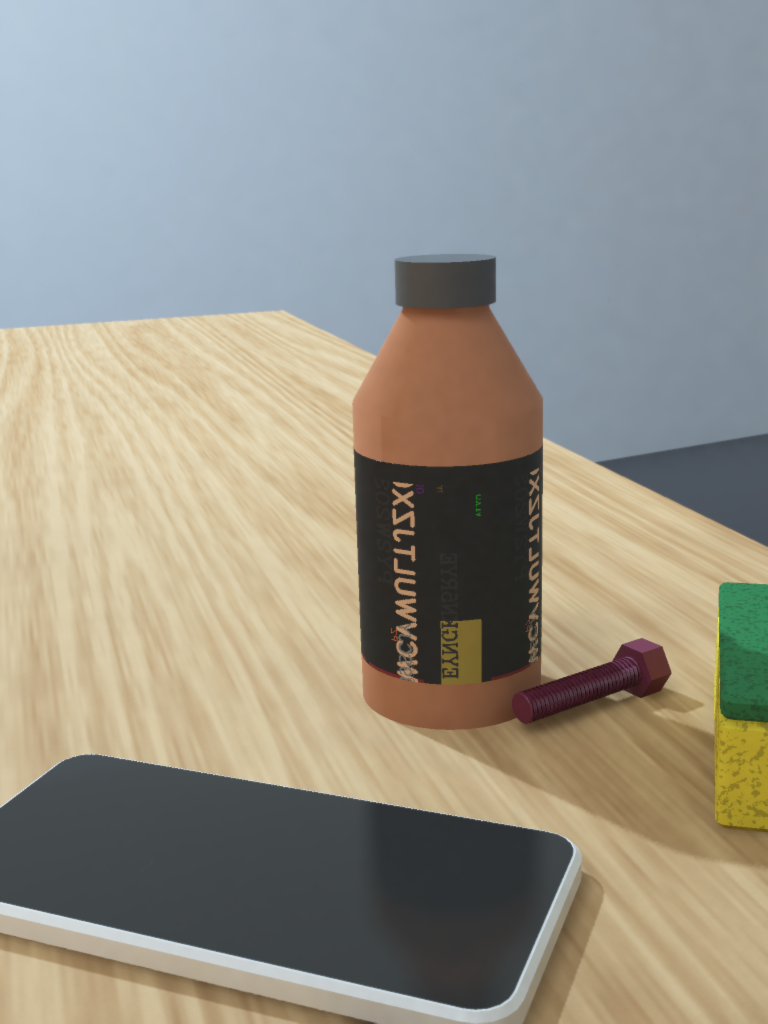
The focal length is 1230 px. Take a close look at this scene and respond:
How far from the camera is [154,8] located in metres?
3.39

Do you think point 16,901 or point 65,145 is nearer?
point 16,901

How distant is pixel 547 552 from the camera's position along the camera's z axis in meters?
0.54

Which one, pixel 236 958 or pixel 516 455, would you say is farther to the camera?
pixel 516 455

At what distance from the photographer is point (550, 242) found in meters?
4.16

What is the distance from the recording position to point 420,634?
0.37m

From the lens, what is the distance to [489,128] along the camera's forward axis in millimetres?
3954

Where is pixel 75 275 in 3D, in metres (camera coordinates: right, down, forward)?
(-0.871, -0.668, 3.463)

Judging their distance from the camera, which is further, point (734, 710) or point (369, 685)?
point (369, 685)

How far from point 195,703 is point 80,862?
10.6 cm

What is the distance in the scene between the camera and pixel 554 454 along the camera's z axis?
2.320 feet

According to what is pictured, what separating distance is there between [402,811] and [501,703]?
0.07 metres

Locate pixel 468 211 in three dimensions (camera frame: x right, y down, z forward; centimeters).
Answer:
(27.5, -97.8, 399.1)

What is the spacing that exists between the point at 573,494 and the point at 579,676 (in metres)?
0.26

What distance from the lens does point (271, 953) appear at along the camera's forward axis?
0.26 meters

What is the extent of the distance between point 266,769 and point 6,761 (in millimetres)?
78

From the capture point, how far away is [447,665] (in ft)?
1.21
